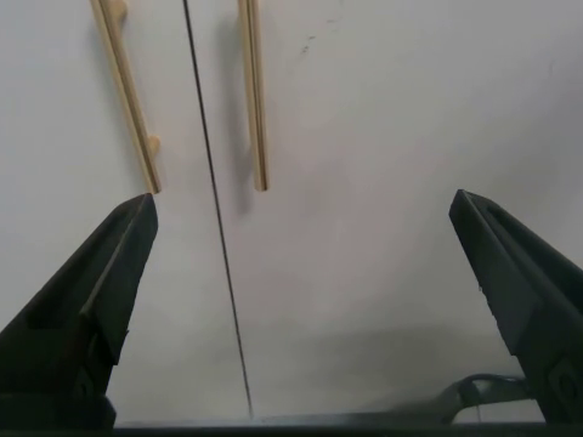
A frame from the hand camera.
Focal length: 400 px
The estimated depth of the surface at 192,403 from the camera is 58.5 cm.
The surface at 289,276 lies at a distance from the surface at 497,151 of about 21.5 cm.
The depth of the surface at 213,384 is 54.5 cm.
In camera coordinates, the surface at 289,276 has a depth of 39.8 cm.
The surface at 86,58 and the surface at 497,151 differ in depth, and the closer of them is the surface at 86,58.
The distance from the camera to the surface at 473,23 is 24.1 cm.
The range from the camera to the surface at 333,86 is 26.2 cm.
